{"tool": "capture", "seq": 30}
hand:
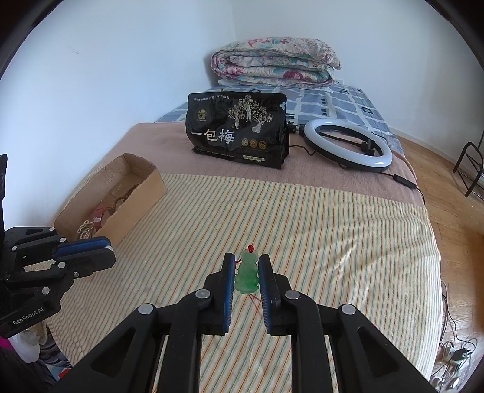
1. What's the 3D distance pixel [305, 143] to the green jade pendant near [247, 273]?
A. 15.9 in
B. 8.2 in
A. 15.9 in
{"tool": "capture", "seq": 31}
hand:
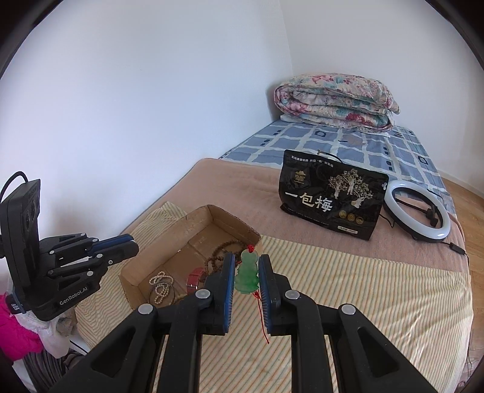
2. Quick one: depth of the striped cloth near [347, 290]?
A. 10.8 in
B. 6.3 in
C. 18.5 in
A. 10.8 in
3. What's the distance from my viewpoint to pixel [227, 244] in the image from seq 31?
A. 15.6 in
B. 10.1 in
A. 15.6 in
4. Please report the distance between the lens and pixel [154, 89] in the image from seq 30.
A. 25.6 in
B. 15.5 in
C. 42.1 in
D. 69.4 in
A. 25.6 in
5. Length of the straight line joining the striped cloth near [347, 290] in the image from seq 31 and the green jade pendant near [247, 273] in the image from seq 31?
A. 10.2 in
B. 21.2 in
A. 10.2 in
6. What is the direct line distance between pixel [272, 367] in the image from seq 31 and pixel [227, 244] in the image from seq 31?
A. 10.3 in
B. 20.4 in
A. 10.3 in
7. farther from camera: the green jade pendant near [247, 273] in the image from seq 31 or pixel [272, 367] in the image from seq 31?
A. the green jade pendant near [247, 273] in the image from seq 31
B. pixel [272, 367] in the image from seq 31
B. pixel [272, 367] in the image from seq 31
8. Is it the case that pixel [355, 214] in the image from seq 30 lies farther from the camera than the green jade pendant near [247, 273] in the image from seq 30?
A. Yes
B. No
A. Yes
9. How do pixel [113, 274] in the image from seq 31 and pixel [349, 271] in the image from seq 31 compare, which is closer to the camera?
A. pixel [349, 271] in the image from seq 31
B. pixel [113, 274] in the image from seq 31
A. pixel [349, 271] in the image from seq 31
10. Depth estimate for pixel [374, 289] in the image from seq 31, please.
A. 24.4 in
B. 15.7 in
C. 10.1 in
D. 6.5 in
C. 10.1 in
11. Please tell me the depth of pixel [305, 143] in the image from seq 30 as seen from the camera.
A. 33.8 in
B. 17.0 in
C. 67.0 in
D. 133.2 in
B. 17.0 in
